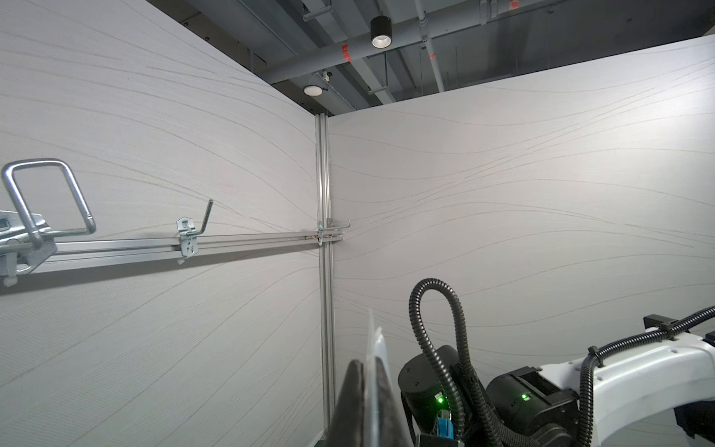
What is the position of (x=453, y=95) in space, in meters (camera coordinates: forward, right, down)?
(0.753, 0.262, -0.326)

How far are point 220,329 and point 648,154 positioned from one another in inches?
37.54

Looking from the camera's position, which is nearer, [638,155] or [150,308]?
[150,308]

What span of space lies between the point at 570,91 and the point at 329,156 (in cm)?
66.1

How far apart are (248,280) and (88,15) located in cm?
46.8

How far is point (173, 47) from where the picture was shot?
0.482 m

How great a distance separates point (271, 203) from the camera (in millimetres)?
699

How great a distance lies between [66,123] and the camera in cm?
35.6

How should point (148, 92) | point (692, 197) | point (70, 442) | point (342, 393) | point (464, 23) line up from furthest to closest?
point (464, 23)
point (692, 197)
point (148, 92)
point (70, 442)
point (342, 393)

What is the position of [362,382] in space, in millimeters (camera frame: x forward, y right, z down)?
(85, 1, 45)

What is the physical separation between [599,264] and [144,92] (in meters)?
0.940

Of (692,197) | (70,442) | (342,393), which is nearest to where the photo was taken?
(342,393)

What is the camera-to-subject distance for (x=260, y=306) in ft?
2.148

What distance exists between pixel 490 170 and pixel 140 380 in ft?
2.660

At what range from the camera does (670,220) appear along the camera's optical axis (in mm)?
573

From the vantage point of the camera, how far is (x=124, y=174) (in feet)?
1.351

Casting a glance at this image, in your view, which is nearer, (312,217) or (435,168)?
(435,168)

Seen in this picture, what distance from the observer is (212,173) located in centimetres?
54.9

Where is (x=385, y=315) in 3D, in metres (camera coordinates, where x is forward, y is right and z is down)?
(0.840, 0.085, 0.257)

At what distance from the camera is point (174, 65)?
0.484 m

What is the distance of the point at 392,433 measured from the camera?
0.213 feet

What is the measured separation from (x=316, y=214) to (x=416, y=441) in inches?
28.96

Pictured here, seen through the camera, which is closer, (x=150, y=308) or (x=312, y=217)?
(x=150, y=308)
